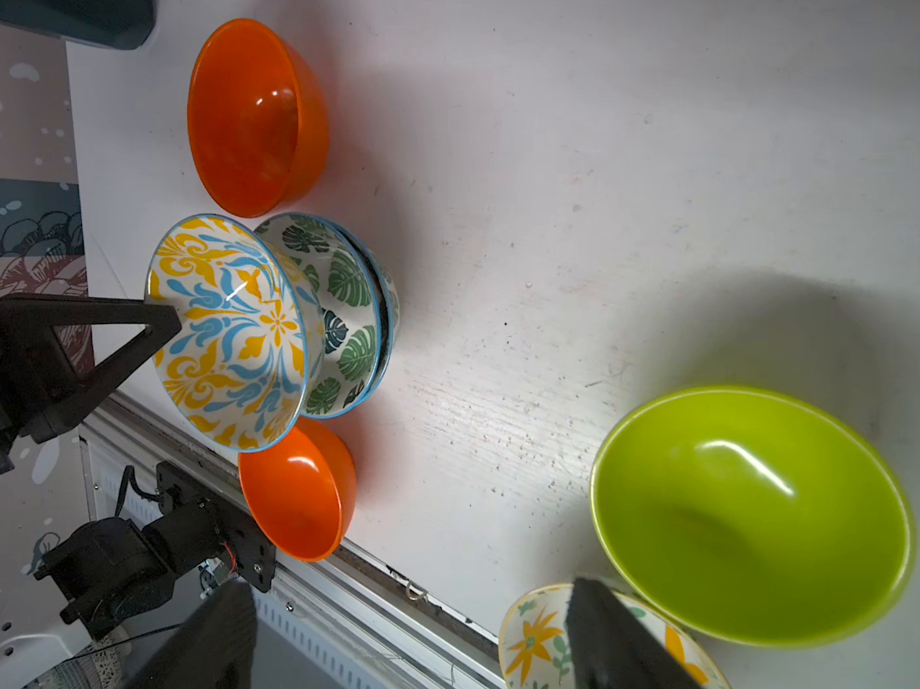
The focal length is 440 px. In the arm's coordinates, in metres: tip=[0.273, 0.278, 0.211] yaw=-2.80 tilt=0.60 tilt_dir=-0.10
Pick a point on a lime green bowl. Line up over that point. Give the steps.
Lime green bowl: pixel (753, 519)
Going straight down, the gripper lands at: (588, 379)
Gap right in the image ≈ 0.084 m
Gap up in the image ≈ -0.053 m
Image right, in the arm's axes = (cos(yaw), sin(yaw)) = (cos(-2.80), sin(-2.80)) = (-0.942, -0.335)
Image up, in the arm's axes = (-sin(yaw), cos(yaw)) = (0.335, -0.942)
Move = gap right × image right + gap up × image up = 0.084 × (-0.942, -0.335) + (-0.053) × (0.335, -0.942) = (-0.097, 0.022) m
Goal = tip + move = (0.273, 0.278) + (-0.097, 0.022) = (0.176, 0.300) m
Length of the move = √((-0.097)² + 0.022²) = 0.099 m
Lined up before the move (within 0.02 m)? 0.099 ≥ 0.02, so no
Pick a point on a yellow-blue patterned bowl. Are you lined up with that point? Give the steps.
Yellow-blue patterned bowl: pixel (239, 365)
Going straight down, the gripper lands at: (588, 379)
Gap right in the image ≈ -0.188 m
Gap up in the image ≈ 0.001 m
Image right, in the arm's axes = (cos(yaw), sin(yaw)) = (cos(-2.80), sin(-2.80)) = (-0.942, -0.335)
Image up, in the arm's axes = (-sin(yaw), cos(yaw)) = (0.335, -0.942)
Move = gap right × image right + gap up × image up = -0.188 × (-0.942, -0.335) + 0.001 × (0.335, -0.942) = (0.177, 0.062) m
Goal = tip + move = (0.273, 0.278) + (0.177, 0.062) = (0.450, 0.340) m
Length of the move = √(0.177² + 0.062²) = 0.188 m
Lined up (within 0.02 m)? 0.188 ≥ 0.02, so no
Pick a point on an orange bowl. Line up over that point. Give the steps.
Orange bowl: pixel (257, 108)
Going straight down, the gripper lands at: (588, 379)
Gap right in the image ≈ -0.235 m
Gap up in the image ≈ 0.160 m
Image right, in the arm's axes = (cos(yaw), sin(yaw)) = (cos(-2.80), sin(-2.80)) = (-0.942, -0.335)
Image up, in the arm's axes = (-sin(yaw), cos(yaw)) = (0.335, -0.942)
Move = gap right × image right + gap up × image up = -0.235 × (-0.942, -0.335) + 0.160 × (0.335, -0.942) = (0.275, -0.072) m
Goal = tip + move = (0.273, 0.278) + (0.275, -0.072) = (0.548, 0.206) m
Length of the move = √(0.275² + (-0.072)²) = 0.284 m
Lined up before the move (within 0.02 m)? 0.284 ≥ 0.02, so no
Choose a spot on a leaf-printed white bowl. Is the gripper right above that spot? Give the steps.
Leaf-printed white bowl: pixel (301, 237)
Going straight down, the gripper lands at: (588, 379)
Gap right in the image ≈ -0.149 m
Gap up in the image ≈ 0.074 m
Image right, in the arm's axes = (cos(yaw), sin(yaw)) = (cos(-2.80), sin(-2.80)) = (-0.942, -0.335)
Image up, in the arm's axes = (-sin(yaw), cos(yaw)) = (0.335, -0.942)
Move = gap right × image right + gap up × image up = -0.149 × (-0.942, -0.335) + 0.074 × (0.335, -0.942) = (0.165, -0.020) m
Goal = tip + move = (0.273, 0.278) + (0.165, -0.020) = (0.438, 0.258) m
Length of the move = √(0.165² + (-0.020)²) = 0.166 m
Lined up (within 0.02 m)? 0.166 ≥ 0.02, so no
